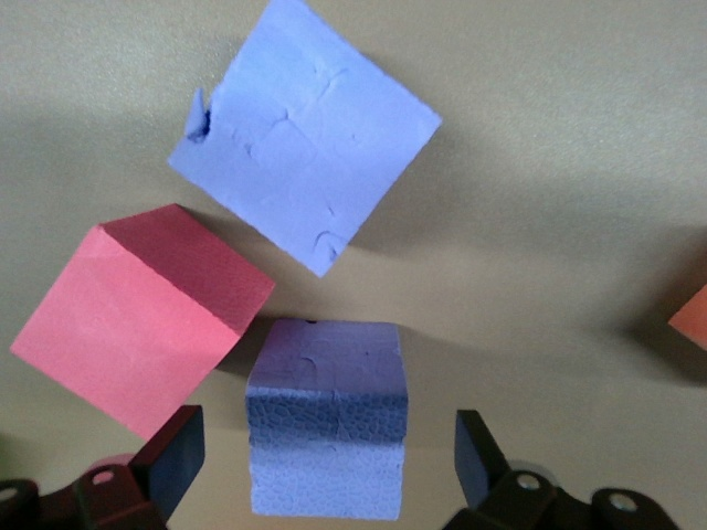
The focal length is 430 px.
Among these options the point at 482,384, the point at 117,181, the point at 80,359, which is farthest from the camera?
the point at 482,384

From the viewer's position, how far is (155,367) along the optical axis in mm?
149

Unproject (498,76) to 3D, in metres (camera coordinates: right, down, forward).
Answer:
(0.058, -0.079, 0.174)

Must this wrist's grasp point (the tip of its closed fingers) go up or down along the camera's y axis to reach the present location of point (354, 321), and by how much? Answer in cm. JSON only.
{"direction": "up", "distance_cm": 3.7}

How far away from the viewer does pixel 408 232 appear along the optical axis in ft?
0.636

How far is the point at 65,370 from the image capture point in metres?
0.150

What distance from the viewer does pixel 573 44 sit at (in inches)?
6.69

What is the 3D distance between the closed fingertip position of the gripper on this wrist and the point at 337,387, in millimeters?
24

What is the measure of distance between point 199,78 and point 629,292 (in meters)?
0.215

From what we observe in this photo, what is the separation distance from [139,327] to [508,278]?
15.5 cm

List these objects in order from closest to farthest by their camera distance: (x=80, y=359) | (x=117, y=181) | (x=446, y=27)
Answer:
(x=80, y=359), (x=446, y=27), (x=117, y=181)

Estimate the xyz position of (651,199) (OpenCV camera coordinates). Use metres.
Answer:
(0.130, -0.031, 0.187)

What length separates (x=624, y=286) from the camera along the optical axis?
199 millimetres

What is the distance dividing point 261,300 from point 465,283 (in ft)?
0.307

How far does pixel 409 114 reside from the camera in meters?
0.124

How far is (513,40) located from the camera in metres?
0.170

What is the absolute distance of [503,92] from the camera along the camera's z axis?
0.176m

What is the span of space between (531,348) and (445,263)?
6.2 cm

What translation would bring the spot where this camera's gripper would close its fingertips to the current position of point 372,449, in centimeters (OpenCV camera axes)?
(1.6, 0.3, -1.0)

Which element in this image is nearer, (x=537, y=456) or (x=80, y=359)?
(x=80, y=359)

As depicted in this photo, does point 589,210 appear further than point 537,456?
No

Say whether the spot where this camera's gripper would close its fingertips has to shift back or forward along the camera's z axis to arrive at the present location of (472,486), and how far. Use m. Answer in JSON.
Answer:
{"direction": "back", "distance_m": 0.037}

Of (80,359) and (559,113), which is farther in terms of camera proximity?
(559,113)

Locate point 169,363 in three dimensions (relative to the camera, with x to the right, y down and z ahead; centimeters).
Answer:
(-6.5, 3.3, 14.8)

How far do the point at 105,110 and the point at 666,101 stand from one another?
0.236m

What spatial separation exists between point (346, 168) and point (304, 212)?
0.019m

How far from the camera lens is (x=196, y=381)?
0.150m
